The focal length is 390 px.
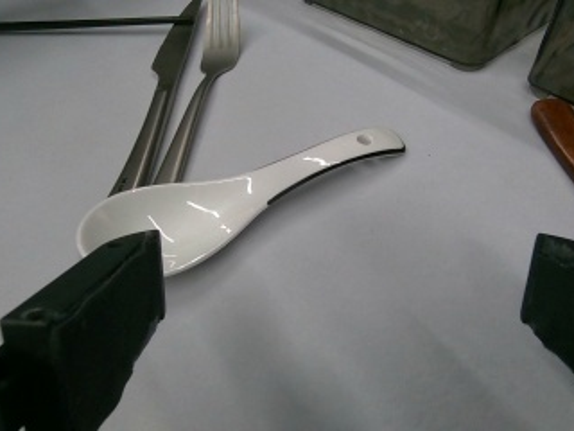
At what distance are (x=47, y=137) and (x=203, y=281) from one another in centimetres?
14.1

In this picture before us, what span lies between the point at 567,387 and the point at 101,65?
0.966 ft

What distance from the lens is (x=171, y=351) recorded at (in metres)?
0.13

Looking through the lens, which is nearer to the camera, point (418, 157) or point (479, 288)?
point (479, 288)

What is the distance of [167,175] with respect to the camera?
0.18 meters

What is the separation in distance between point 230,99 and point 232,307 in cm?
12.4

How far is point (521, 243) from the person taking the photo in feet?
0.44

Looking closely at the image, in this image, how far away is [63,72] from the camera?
0.26 metres

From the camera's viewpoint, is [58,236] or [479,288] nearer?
[479,288]

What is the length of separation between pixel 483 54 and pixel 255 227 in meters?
0.15

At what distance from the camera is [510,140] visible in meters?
0.17

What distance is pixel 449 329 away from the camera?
12.0 centimetres

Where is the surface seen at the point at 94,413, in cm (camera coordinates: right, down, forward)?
(-3.0, 3.1, 6.3)

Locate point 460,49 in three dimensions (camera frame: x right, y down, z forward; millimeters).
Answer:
(89, -86, 197)

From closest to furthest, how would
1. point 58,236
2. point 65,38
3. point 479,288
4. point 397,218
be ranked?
point 479,288 → point 397,218 → point 58,236 → point 65,38

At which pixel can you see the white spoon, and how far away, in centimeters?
(219, 202), 15.2 centimeters

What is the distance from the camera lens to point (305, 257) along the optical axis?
0.14 metres

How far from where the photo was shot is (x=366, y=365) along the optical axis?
0.385 feet
